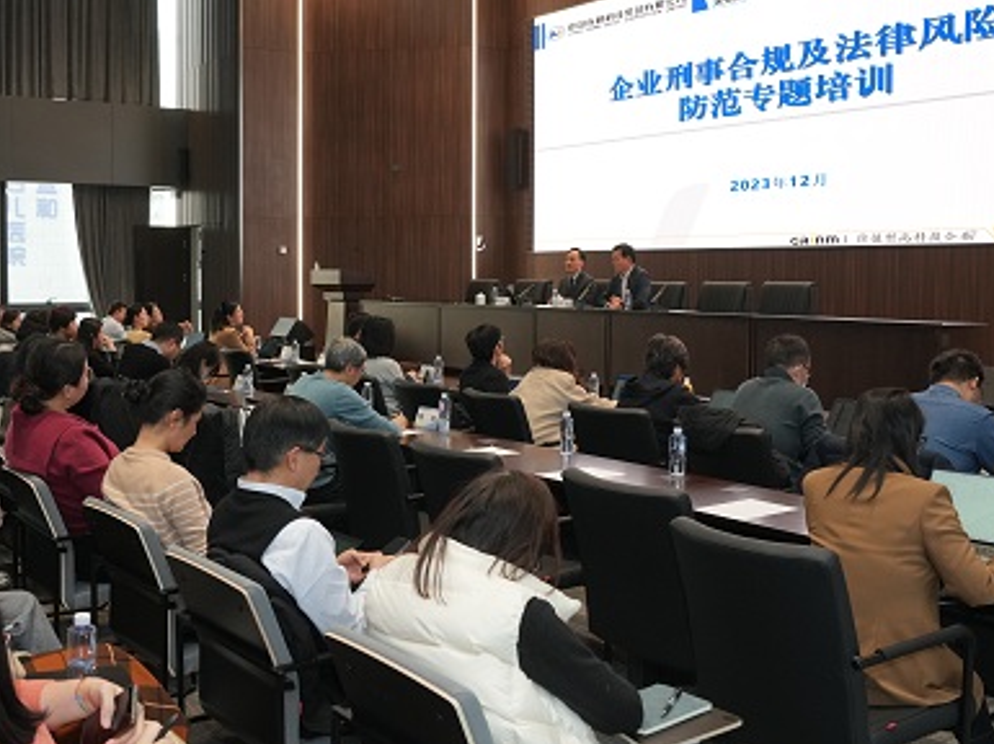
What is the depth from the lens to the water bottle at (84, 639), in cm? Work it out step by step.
Edges: (82, 611), (82, 676)
Physical size parallel to the image plane: about 14.1 cm
Size in pixels = 676 - 611 = 65 px
Focal length: about 1120 px
Depth = focal length * physical size / size in pixels = 1120 * 14.1 / 65 = 243.0 cm
